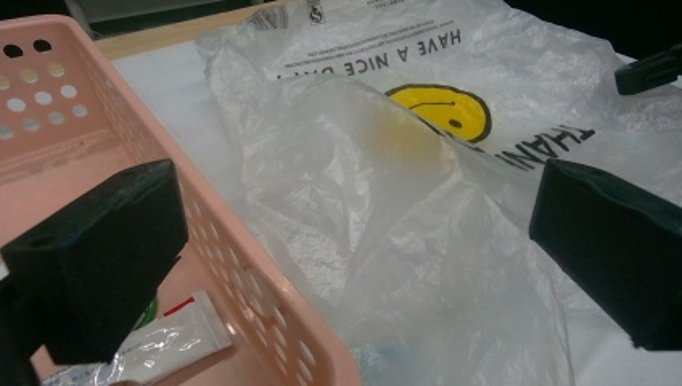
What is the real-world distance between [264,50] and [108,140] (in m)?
0.162

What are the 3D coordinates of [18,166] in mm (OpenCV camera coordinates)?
(-223, -19, 239)

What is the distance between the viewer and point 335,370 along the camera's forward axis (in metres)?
0.093

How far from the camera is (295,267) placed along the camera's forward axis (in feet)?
0.681

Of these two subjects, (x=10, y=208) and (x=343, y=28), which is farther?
(x=343, y=28)

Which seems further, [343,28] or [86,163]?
[343,28]

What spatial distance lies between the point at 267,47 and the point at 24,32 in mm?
183

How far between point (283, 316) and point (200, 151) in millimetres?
192

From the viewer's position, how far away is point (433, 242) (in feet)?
0.745

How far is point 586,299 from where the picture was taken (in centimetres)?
20.8

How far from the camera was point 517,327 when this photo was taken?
0.633 ft

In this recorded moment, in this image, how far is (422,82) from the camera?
0.346 m

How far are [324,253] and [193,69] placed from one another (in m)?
0.243

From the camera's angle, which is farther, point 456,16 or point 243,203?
point 456,16

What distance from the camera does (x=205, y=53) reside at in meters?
0.353

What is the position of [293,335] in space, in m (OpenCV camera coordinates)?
(-0.015, 0.046, 0.113)

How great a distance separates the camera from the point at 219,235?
133 mm
